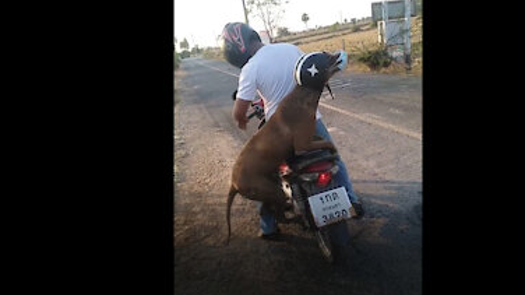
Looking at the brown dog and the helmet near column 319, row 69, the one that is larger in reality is the brown dog.
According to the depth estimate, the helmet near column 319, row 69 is 1.9 meters from the camera.
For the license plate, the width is 0.2 meters.
